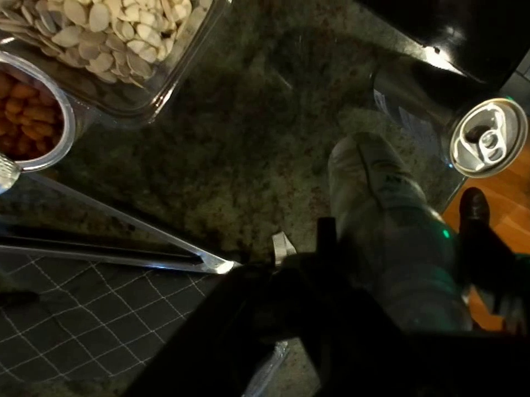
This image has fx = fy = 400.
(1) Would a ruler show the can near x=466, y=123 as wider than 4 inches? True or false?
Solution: false
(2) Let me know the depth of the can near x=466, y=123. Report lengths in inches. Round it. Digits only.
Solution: 10
